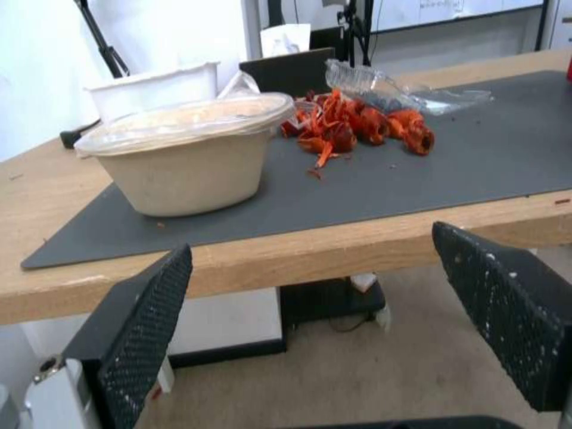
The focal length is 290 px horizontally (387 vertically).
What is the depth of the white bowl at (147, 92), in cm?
44.4
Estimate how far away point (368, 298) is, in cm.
125.3
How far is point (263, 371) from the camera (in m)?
1.109
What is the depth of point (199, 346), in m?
1.148
